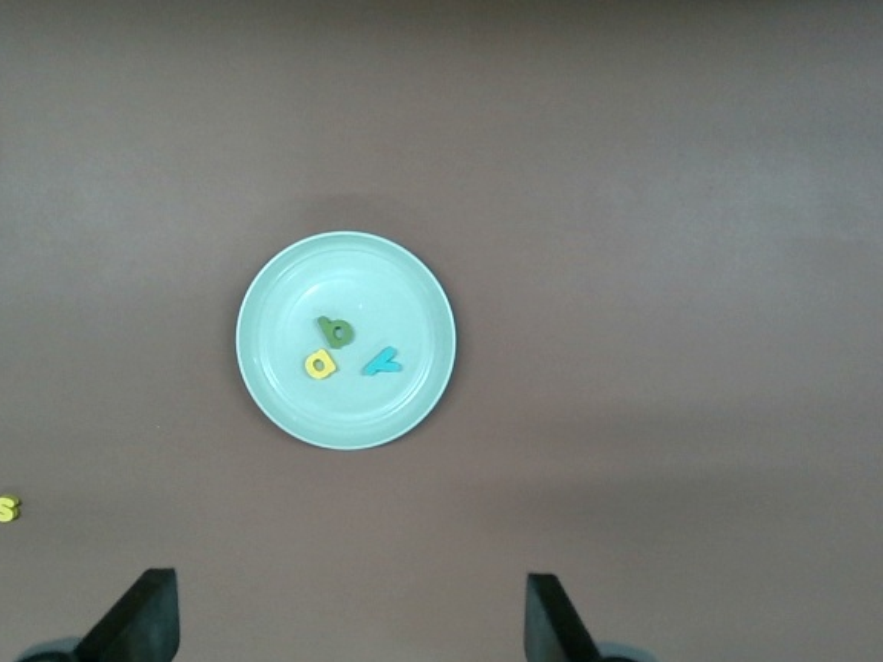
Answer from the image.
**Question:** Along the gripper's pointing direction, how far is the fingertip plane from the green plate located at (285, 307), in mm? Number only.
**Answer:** 399

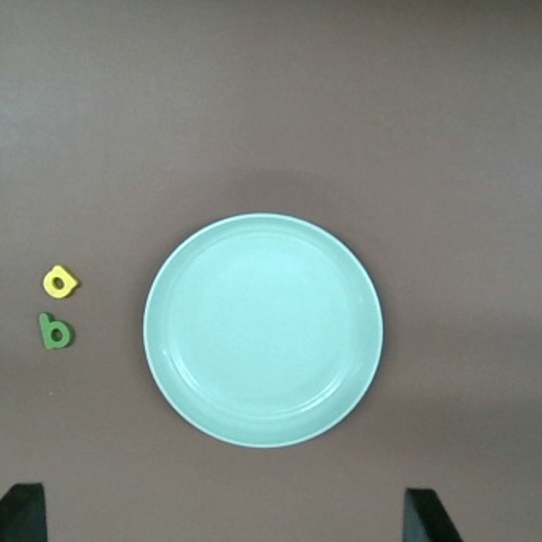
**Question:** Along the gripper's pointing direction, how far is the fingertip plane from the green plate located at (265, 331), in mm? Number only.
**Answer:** 362

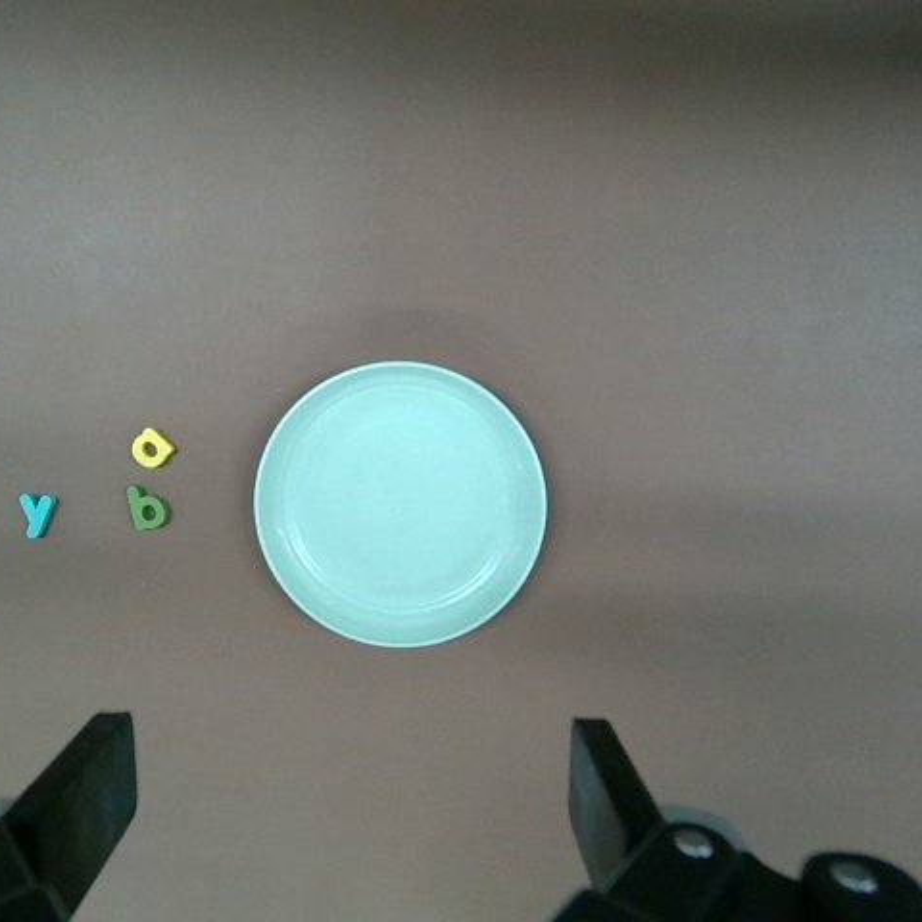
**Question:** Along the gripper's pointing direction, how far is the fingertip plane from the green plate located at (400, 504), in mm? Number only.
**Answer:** 363

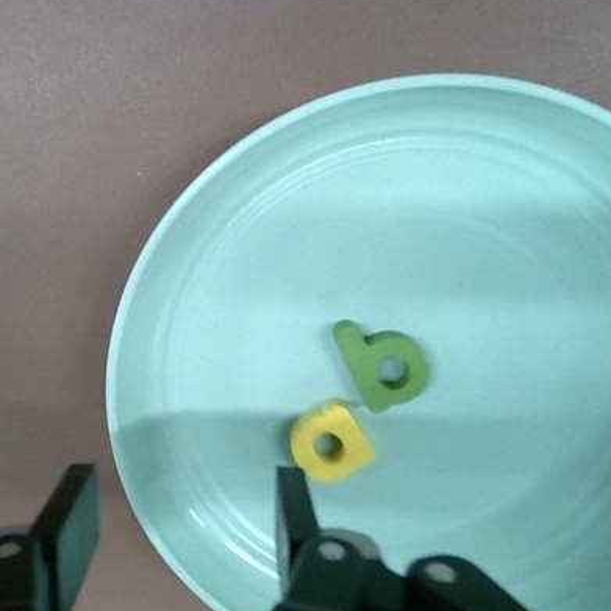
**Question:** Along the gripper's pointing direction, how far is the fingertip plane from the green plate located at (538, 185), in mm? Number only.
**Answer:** 29

